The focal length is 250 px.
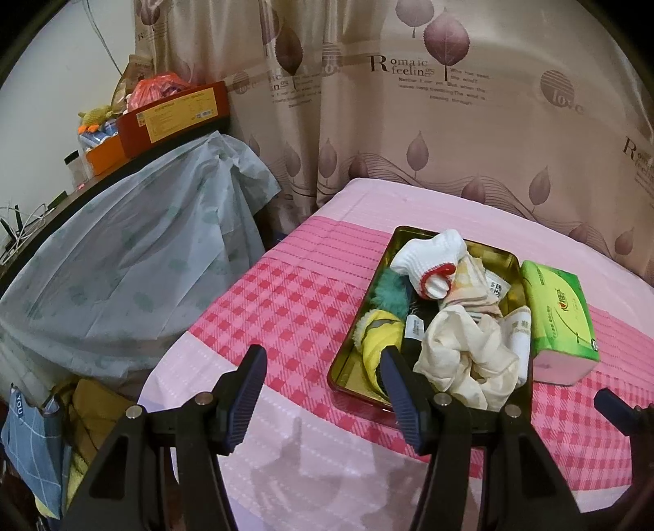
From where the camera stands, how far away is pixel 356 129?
0.530 meters

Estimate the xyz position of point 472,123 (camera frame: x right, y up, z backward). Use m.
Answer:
(0.310, 0.323, -0.383)

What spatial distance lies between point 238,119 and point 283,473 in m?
0.884

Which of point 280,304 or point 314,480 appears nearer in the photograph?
point 314,480

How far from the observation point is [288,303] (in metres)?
0.307

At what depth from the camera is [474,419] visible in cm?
6.3

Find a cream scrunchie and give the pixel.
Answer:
(466, 351)

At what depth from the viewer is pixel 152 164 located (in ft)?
1.624

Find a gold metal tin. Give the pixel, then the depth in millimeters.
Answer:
(352, 360), 238 millimeters

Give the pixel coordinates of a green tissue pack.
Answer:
(560, 315)

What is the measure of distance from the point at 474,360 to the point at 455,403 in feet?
0.403

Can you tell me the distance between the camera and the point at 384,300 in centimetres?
25.5

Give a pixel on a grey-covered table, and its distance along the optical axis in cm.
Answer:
(123, 262), 50.8 cm

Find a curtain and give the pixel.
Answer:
(450,102)

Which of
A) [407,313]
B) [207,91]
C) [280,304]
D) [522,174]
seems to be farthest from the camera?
[207,91]

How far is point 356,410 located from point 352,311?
120 mm

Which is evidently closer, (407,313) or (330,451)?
(330,451)

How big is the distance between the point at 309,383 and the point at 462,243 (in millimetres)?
219

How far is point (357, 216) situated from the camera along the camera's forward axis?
0.447 m

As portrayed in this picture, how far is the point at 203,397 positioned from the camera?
0.072 metres

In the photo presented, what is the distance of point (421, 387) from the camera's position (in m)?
0.079

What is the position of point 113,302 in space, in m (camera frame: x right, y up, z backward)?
(-0.558, -0.064, -0.490)
